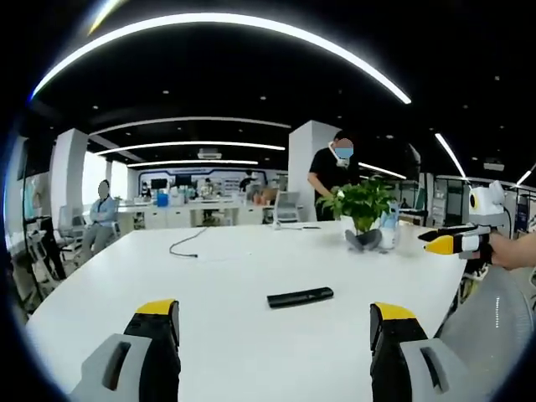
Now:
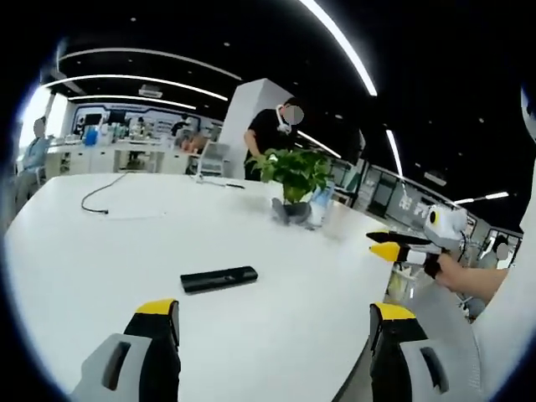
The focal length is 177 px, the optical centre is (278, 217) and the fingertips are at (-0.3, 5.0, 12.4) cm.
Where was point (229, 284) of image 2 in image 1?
[309, 300]
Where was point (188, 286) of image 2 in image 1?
[274, 303]
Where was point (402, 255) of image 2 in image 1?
[457, 244]
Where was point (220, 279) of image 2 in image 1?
[301, 297]
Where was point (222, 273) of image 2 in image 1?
[303, 293]
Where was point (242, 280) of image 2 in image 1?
[320, 297]
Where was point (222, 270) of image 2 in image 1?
[303, 291]
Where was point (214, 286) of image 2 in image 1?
[296, 302]
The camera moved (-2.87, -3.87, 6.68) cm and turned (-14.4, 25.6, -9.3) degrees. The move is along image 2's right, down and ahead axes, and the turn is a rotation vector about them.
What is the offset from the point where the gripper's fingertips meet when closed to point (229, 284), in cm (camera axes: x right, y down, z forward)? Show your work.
Same point in image 1: (309, 300)
Lens distortion: too large to triangulate
Depth by eye ≈ 29.6 cm
Right of the camera ≈ -8.7 cm
Down from the camera ≈ 12.1 cm
Offset = (right, down, depth) - fingertips = (-8.7, 12.1, 29.6) - (-0.3, 5.0, 12.4) = (-8.4, 7.1, 17.2) cm
Would the fingertips close on that exact spot? no
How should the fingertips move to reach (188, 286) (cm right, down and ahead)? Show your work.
Same point in image 1: (274, 303)
Lens distortion: too large to triangulate
Depth by eye ≈ 24.9 cm
Right of the camera ≈ -14.6 cm
Down from the camera ≈ 11.3 cm
Offset = (right, down, depth) - fingertips = (-14.6, 11.3, 24.9) - (-0.3, 5.0, 12.4) = (-14.3, 6.3, 12.5) cm
Would the fingertips close on that exact spot? no
